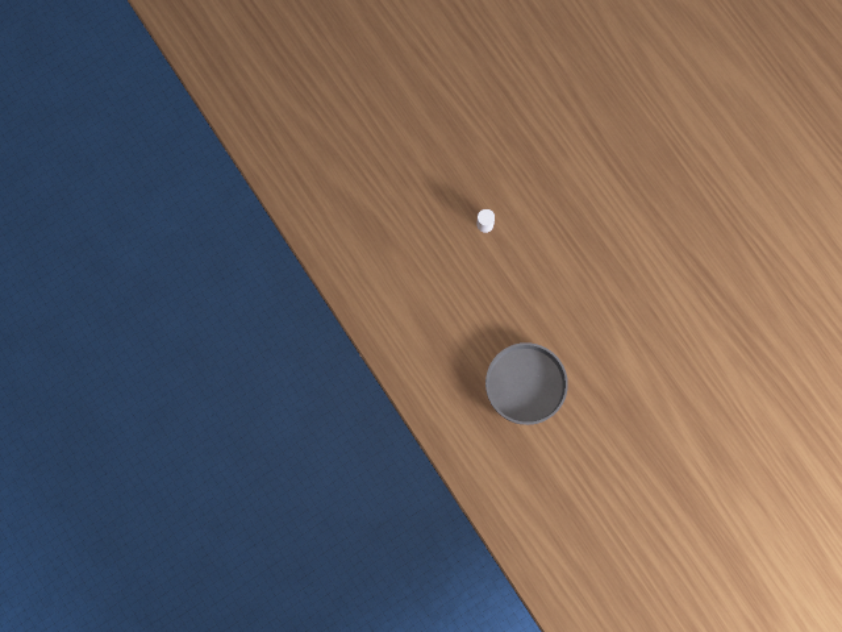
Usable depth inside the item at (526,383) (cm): 1.5
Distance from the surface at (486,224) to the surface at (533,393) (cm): 18.4
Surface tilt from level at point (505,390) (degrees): 0
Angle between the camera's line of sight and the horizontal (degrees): 79
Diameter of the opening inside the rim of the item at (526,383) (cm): 8.0
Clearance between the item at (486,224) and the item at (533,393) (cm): 12.9
